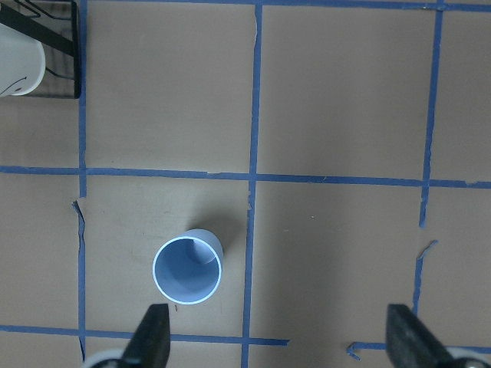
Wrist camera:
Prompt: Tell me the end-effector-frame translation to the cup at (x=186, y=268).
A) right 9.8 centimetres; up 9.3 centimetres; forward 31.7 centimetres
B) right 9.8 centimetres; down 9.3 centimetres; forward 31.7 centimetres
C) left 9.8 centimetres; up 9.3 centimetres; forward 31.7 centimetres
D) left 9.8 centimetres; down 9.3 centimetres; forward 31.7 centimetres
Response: D

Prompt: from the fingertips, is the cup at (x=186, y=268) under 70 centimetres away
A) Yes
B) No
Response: A

